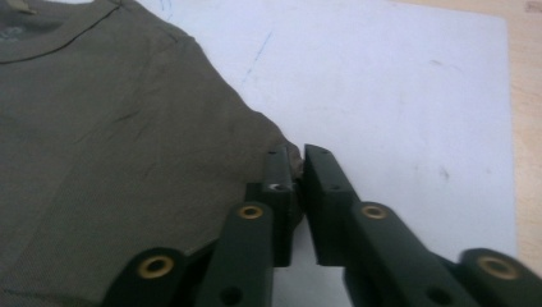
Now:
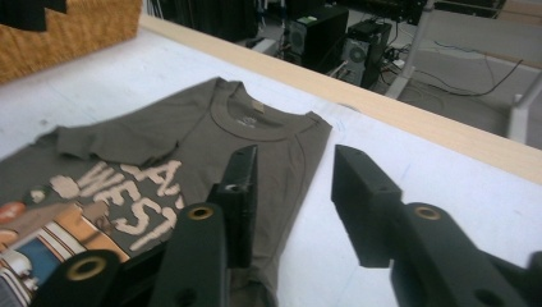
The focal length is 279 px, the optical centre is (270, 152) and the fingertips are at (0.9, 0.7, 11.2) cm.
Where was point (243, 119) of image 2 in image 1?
[1, 33]
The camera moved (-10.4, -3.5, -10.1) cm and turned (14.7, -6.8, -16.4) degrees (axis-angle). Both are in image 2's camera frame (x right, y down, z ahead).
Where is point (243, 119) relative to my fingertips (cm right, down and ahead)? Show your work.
Match in image 1: (1, 33)
Lens distortion: small
Without the rotation = (1, 33) rotated by (-14.7, 6.8, 16.4) degrees = (105, 63)
Parallax in x = 105 − 243 = -138 px
Pixels from centre = 105 − 270 = -165 px
Depth = (focal length × move right − pixels from centre × move ahead) / parallax = (279 × (-10.4) − (-165) × (-10.1)) / (-138) = (-2901.6 − 1666.5) / (-138) = -4568.1 / (-138) = 33.1 cm
Right of the camera = (x − centre x) × depth / focal length = (243 − 270) × 33.1 / 279 = -3.2 cm
Down from the camera = (y − centre y) × depth / focal length = (119 − 152) × 33.1 / 279 = -3.9 cm
From the fingertips = (right, down, depth) − fingertips = (-3.2, -3.9, 33.1) − (0.9, 0.7, 11.2) = (-4.1, -4.6, 21.9) cm
Between the fingers? no
